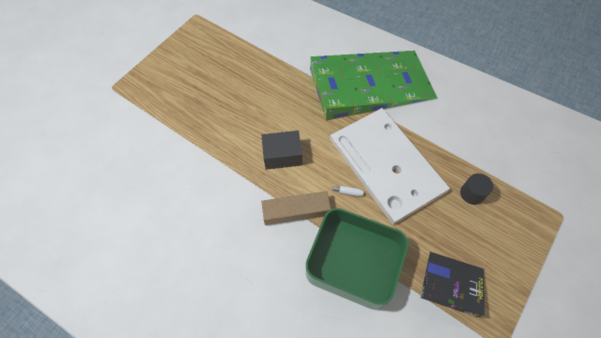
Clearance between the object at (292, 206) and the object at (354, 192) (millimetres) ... 11
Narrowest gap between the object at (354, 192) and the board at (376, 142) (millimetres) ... 7
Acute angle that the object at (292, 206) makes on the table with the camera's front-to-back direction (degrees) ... 82
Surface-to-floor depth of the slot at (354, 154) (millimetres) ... 6
